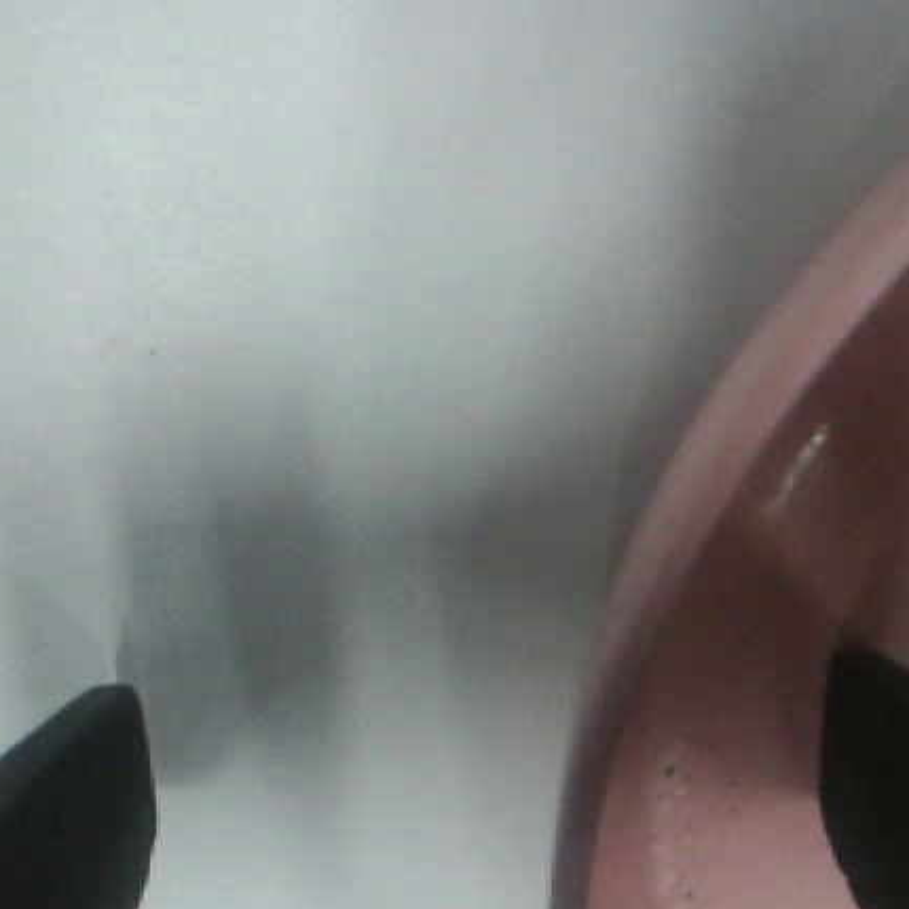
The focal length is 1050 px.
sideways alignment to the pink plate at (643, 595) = 1.8 centimetres to the right
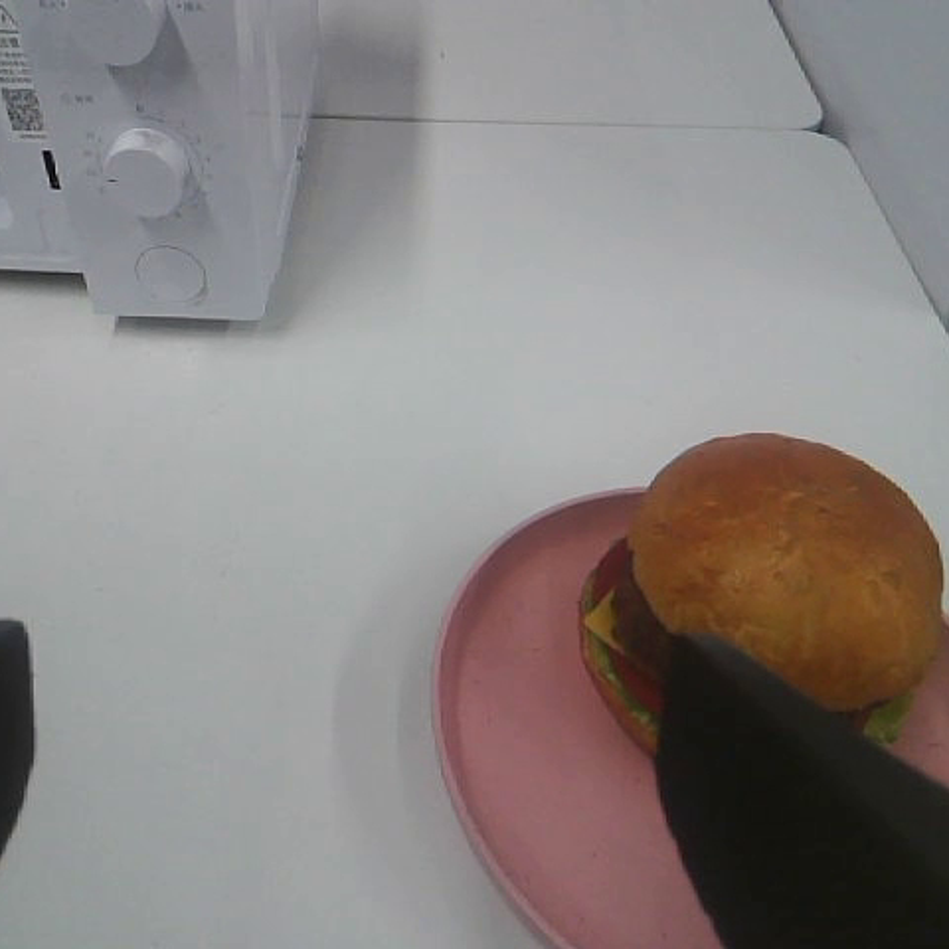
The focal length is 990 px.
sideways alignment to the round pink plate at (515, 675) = 6.3 centimetres to the right
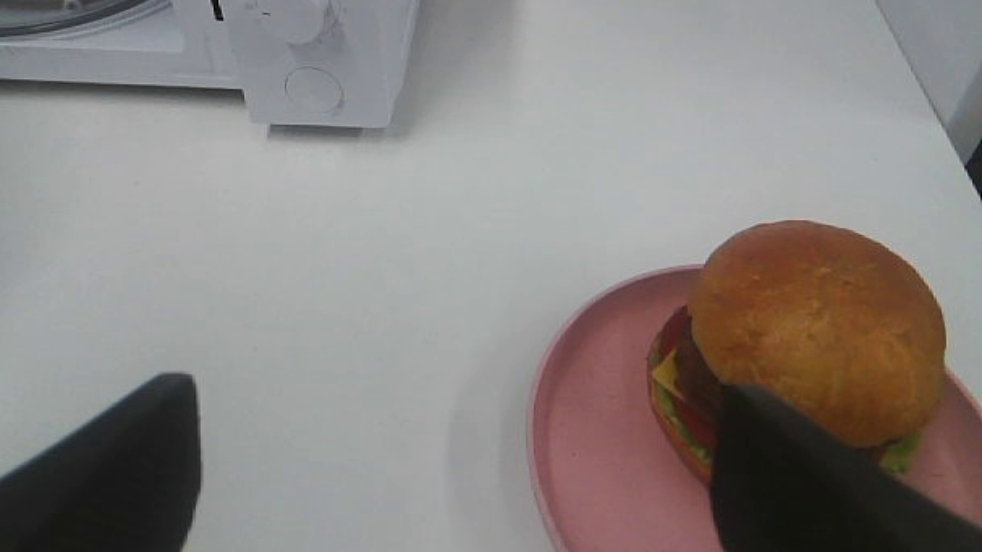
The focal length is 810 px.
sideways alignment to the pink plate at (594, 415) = 6.3 centimetres to the right
